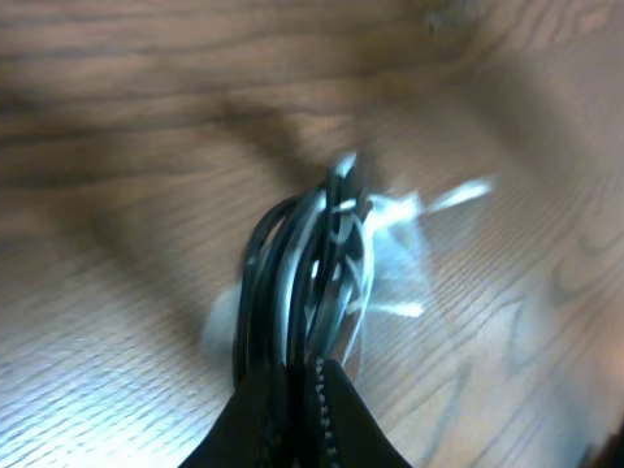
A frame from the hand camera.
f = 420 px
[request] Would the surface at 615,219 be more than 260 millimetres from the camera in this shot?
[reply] yes
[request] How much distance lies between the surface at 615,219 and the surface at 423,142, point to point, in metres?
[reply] ~0.333 metres
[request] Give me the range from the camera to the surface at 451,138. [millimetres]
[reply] ~297 millimetres
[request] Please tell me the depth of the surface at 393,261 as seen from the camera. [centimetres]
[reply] ~25.2 centimetres
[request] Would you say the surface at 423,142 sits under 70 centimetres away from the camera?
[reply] yes
